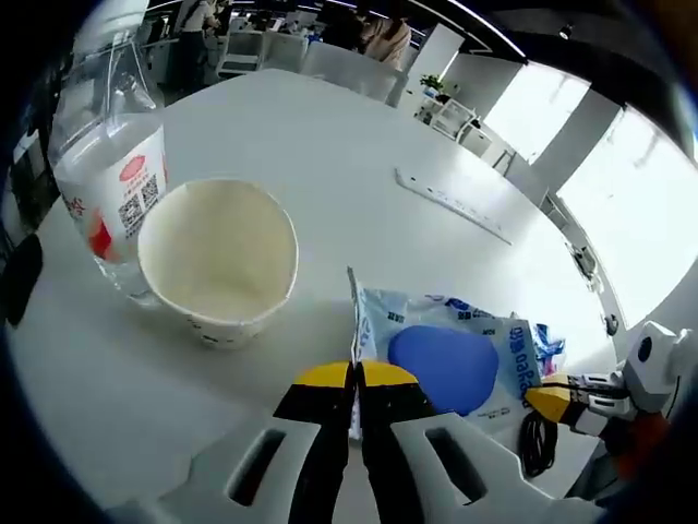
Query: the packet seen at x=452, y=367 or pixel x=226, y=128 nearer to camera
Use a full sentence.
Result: Checking the packet seen at x=452, y=367 against pixel x=226, y=128, the one with less depth is the packet seen at x=452, y=367.
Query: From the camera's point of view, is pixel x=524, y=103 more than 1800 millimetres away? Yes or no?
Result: Yes.
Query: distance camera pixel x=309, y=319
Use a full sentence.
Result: The range from the camera to pixel x=309, y=319 is 157 millimetres.
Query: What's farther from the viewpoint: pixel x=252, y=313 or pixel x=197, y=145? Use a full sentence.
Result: Of the two, pixel x=252, y=313 and pixel x=197, y=145, the farther is pixel x=197, y=145.
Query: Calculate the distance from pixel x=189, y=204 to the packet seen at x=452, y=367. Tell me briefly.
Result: Straight-line distance, pixel x=189, y=204 to the packet seen at x=452, y=367: 196 millimetres.
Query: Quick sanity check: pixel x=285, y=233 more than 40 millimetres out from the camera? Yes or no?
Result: Yes.
